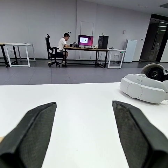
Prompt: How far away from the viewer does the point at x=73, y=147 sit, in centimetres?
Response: 17.6 centimetres

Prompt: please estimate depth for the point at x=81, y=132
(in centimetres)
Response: 20.7 centimetres

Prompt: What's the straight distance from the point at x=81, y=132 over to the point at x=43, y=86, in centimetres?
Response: 24.7 centimetres

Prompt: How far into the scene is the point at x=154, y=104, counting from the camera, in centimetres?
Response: 32.5 centimetres

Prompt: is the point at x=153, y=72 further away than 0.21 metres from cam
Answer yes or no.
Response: yes

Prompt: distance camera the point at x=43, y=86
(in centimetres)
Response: 39.1 centimetres

